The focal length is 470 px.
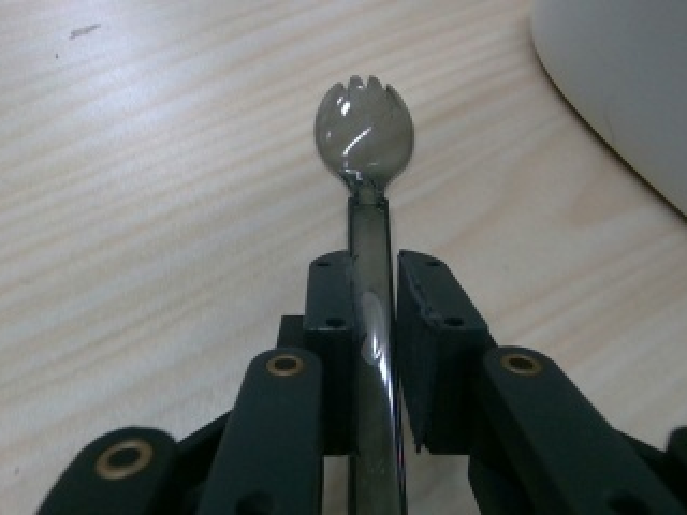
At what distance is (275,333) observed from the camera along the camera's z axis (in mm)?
114

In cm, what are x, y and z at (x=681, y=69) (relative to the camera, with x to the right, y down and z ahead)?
(8.4, -4.7, 11.6)

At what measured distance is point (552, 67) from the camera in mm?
156

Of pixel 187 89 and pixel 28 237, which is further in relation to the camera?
pixel 187 89

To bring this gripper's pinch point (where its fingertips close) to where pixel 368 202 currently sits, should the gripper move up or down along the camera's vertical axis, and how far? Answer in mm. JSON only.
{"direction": "up", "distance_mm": 21}

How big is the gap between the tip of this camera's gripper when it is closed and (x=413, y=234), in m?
0.023

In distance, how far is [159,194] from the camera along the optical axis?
0.133 metres

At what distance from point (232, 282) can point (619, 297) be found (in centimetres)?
10.2

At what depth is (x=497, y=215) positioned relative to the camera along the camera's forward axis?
13.4 cm

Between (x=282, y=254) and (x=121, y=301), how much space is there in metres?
0.042

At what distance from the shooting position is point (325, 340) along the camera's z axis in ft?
0.243

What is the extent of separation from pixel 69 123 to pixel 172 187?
4.3cm

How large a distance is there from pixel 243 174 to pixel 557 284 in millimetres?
93

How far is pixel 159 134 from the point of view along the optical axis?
144 mm

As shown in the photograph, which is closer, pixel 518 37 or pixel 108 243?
pixel 108 243

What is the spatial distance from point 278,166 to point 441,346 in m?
0.086

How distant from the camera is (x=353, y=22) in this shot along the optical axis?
17.5cm

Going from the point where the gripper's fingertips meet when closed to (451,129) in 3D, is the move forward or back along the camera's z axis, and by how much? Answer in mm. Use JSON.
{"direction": "forward", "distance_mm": 37}

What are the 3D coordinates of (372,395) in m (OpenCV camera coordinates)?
(0.005, 0.026, 0.086)

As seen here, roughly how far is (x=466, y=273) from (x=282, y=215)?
0.174 feet

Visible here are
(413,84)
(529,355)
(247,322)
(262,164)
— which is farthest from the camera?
(413,84)

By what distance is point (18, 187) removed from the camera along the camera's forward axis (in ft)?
0.429

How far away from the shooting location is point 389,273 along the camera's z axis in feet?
0.328

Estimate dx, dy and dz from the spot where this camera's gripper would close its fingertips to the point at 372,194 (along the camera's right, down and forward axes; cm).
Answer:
(-0.1, -2.4, 0.6)

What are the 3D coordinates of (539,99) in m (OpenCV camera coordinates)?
(0.067, -0.054, 0.159)

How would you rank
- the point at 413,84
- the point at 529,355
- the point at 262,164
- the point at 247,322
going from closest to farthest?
the point at 529,355 → the point at 247,322 → the point at 262,164 → the point at 413,84

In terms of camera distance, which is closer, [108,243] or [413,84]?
[108,243]
